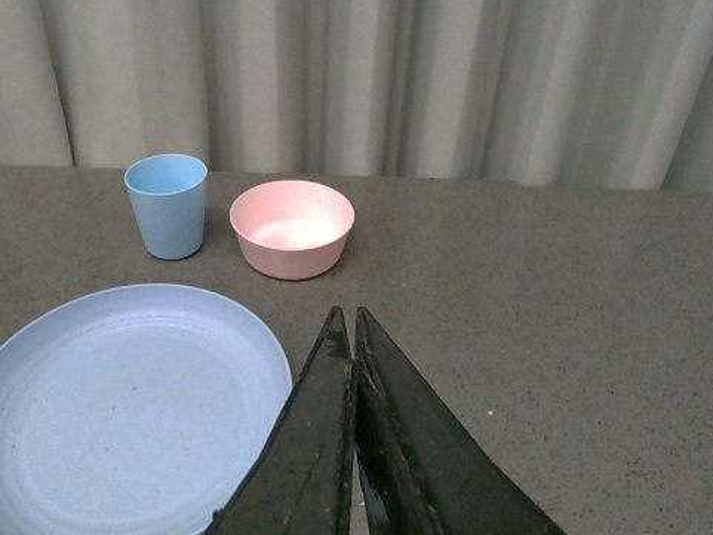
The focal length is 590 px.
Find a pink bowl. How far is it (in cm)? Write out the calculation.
Location: (292, 226)
Edges: (234, 229), (349, 229)
Apparent size = 349 - 234 = 115 px
True size ≈ 11.1 cm
Depth = focal length * true size / apparent size = 590 * 11.1 / 115 = 56.9 cm
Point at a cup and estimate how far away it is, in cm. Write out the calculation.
Location: (174, 212)
Edges: (166, 154), (166, 258)
Apparent size = 258 - 154 = 104 px
True size ≈ 10.4 cm
Depth = focal length * true size / apparent size = 590 * 10.4 / 104 = 59.0 cm
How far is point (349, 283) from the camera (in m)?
0.545
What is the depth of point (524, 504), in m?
0.061
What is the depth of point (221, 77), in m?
0.693
